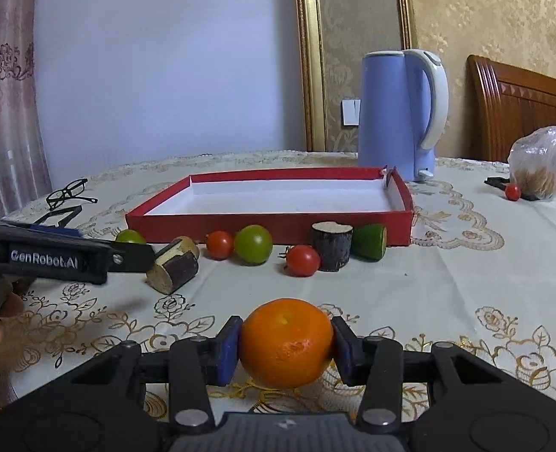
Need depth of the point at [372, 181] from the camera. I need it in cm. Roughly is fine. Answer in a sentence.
Along the camera's viewing axis, the point at [372, 181] is 46cm out.
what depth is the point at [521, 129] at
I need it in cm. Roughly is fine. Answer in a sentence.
Looking through the camera, the point at [521, 129] is about 92cm away.
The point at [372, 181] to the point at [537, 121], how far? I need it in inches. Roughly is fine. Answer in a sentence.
The real-world distance between the point at [372, 181] and the point at [537, 121] is approximately 42in.
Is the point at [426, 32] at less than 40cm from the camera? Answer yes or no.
No.
